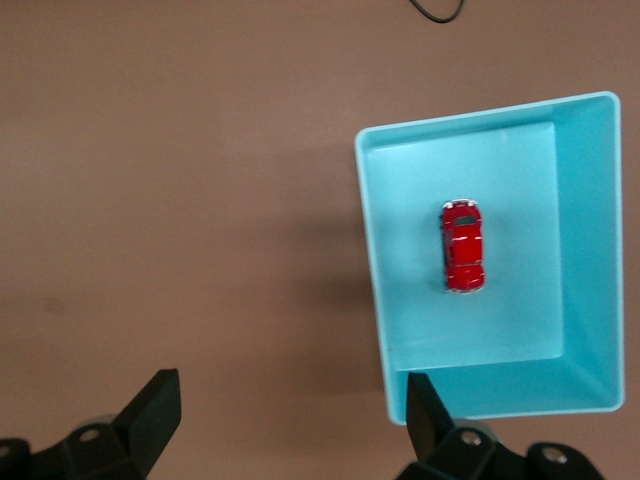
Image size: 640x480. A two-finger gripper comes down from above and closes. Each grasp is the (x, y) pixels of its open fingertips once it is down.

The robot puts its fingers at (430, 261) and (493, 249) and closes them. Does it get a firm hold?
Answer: Yes

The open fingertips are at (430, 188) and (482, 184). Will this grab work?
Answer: No

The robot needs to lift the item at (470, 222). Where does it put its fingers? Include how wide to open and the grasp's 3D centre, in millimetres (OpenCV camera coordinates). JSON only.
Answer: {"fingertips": [[435, 250], [486, 245]], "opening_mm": 61, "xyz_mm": [170, 8, 475]}

